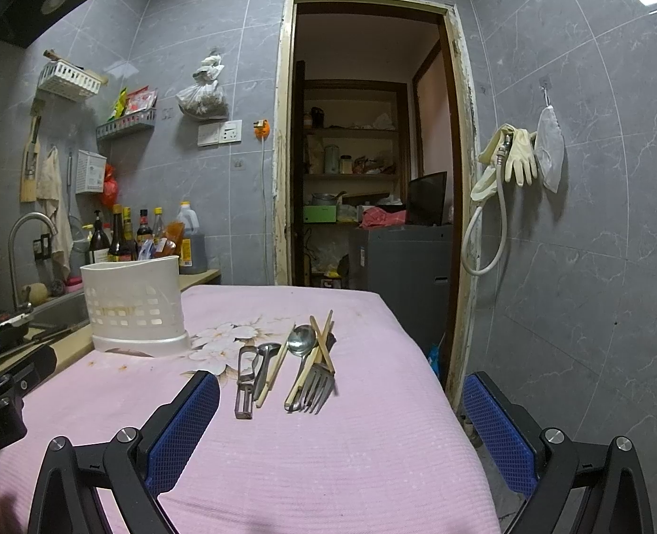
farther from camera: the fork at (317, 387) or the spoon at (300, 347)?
The spoon
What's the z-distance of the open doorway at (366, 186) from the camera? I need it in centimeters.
~224.1 centimeters
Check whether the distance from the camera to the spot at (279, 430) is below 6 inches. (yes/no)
No
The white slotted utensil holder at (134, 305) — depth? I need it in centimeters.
~32.7 centimeters
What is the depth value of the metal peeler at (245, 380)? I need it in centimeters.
~29.4 centimeters
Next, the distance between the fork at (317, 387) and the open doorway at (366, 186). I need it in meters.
~2.134 meters
